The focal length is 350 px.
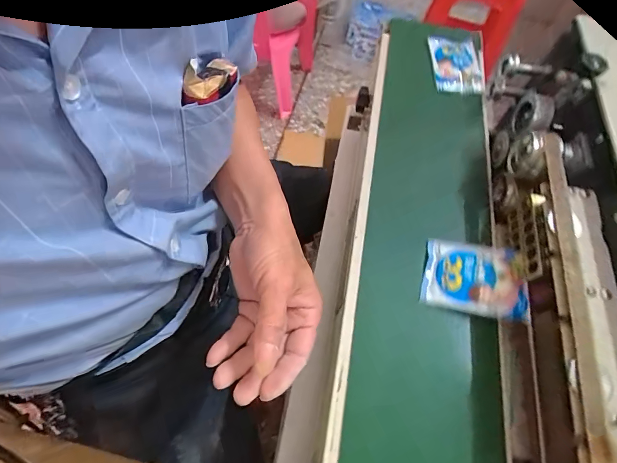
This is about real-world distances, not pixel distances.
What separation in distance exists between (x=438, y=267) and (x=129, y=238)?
287 millimetres

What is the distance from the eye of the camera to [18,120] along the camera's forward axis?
154 mm

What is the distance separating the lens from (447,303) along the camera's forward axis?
0.346 metres

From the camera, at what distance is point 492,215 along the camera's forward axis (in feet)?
1.350

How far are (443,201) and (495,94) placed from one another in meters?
0.173

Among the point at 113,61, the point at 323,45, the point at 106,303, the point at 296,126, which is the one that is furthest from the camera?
the point at 323,45

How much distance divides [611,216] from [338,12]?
1.880m

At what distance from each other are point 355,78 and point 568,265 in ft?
5.323

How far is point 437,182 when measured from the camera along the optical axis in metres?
0.474

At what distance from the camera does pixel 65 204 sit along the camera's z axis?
0.198 meters

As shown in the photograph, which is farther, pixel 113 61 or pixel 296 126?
pixel 296 126

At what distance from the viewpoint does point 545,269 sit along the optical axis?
0.316m

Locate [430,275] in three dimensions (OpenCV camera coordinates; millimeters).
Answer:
(126, 46, 366)

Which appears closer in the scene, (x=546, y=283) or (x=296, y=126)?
(x=546, y=283)

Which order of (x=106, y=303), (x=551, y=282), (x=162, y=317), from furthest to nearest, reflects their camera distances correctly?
(x=162, y=317), (x=551, y=282), (x=106, y=303)

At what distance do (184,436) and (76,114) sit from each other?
404mm

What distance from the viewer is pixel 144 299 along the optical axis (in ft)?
1.014

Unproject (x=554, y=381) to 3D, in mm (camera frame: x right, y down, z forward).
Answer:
(196, 120, 282)

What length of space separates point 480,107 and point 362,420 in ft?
1.458

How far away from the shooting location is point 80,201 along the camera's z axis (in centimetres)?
20.5

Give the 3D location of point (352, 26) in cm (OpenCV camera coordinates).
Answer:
(22.4, -103.5, 178.6)

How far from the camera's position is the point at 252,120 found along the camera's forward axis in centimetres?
39.1
